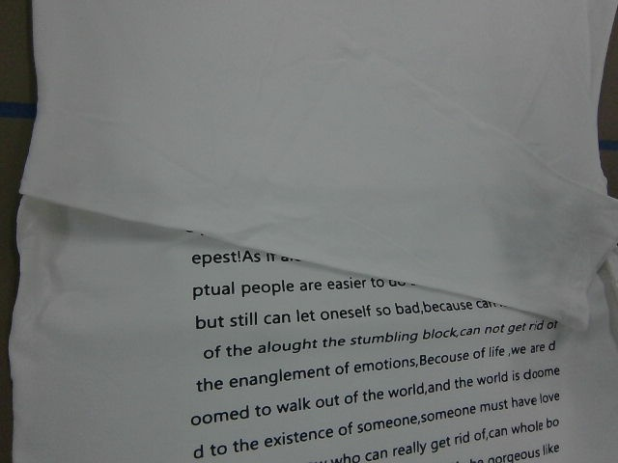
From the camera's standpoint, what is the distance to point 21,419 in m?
0.273

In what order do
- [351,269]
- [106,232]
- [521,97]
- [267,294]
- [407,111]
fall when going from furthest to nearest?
[521,97], [407,111], [351,269], [267,294], [106,232]

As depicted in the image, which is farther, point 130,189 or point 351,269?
point 351,269

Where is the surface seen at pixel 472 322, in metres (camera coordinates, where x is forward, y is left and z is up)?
(0.370, -0.134, -0.073)

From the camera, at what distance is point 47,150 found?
286 mm

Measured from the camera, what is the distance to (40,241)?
282 mm

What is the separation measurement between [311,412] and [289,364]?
0.128ft

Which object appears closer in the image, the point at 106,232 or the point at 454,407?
the point at 106,232

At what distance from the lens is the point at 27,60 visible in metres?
0.287

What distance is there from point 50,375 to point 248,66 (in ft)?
0.809

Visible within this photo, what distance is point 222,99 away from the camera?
32.1 centimetres

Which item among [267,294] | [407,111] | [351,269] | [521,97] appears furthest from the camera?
[521,97]

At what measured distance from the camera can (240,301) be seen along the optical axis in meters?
0.315

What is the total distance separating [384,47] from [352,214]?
0.140 m

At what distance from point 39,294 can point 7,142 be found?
3.85 inches

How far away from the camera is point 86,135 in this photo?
29.4cm

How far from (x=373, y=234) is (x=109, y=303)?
194mm

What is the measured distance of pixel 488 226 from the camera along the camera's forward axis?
0.383 m

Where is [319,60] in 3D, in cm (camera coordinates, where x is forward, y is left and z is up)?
(34.6, -0.7, 13.4)

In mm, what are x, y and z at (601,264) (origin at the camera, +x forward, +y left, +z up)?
(418, -272, -29)

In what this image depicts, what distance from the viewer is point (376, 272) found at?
1.147ft

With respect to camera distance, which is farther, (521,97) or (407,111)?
(521,97)

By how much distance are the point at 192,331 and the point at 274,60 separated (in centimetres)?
20.5
